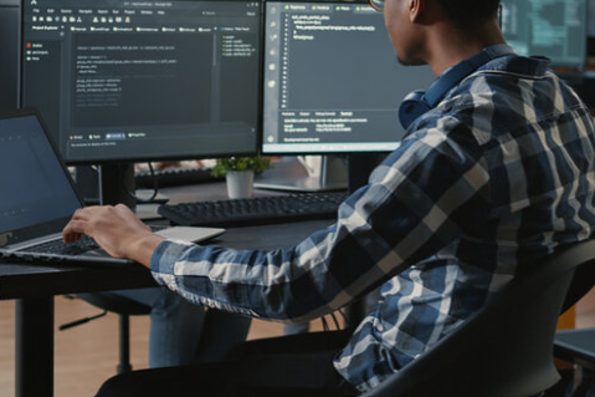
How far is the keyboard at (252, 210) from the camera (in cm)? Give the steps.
Edges: (159, 214), (346, 198)
Physical size ≈ 34.0 cm
Size in the image = √((346 - 159)² + (214 - 198)²) = 188 px
Focal length ≈ 1240 px
Distance from the camera = focal length × physical size / size in the image = 1240 × 34.0 / 188 = 224.3 cm
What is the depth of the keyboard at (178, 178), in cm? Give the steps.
Edges: (135, 184), (222, 176)
Physical size ≈ 19.2 cm
Size in the image = √((222 - 135)² + (184 - 176)²) = 87 px
Distance from the camera = focal length × physical size / size in the image = 1240 × 19.2 / 87 = 273.7 cm
